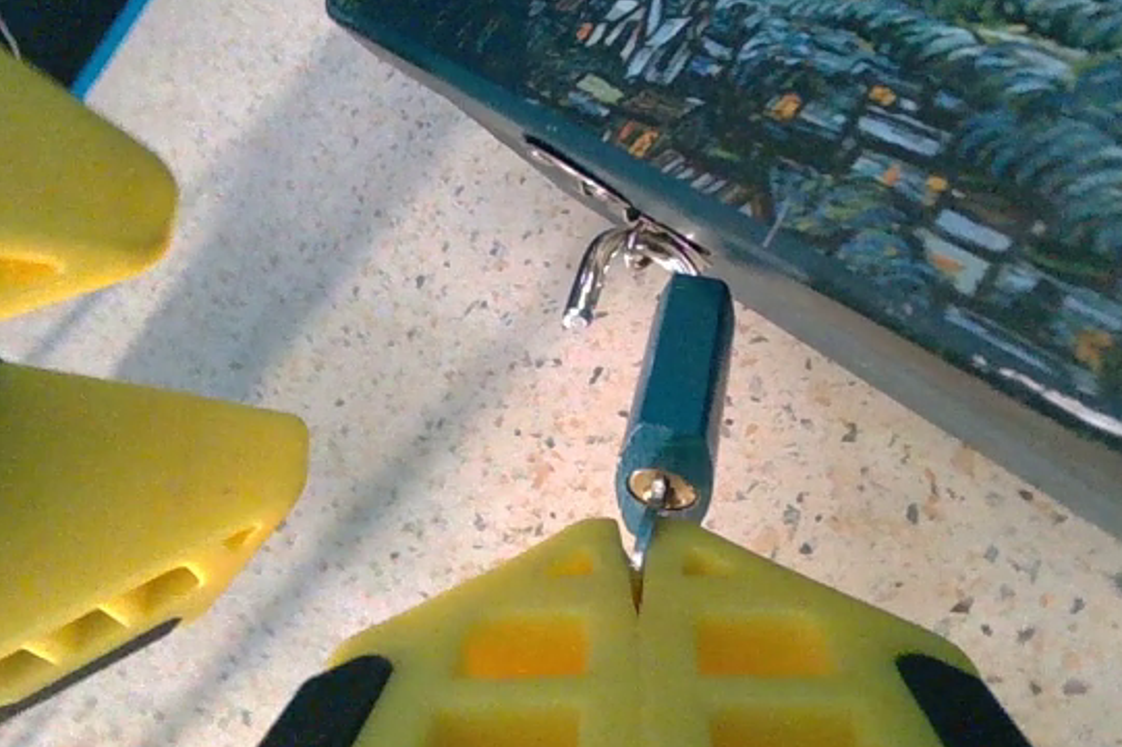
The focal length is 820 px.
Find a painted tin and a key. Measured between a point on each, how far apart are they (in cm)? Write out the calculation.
Painted tin: pixel (959, 32), depth: about 7.6 cm
Key: pixel (641, 536), depth: about 8.7 cm
Offset in the image plane: about 5.9 cm
Depth offset = 8.7 - 7.6 = 1.1 cm
Total distance = sqrt(offset in the image plane^2 + depth offset^2) = sqrt(5.9^2 + 1.1^2) = 6.0 cm
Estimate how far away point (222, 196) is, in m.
0.320
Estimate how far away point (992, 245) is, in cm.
6.7
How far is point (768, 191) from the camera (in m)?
0.082
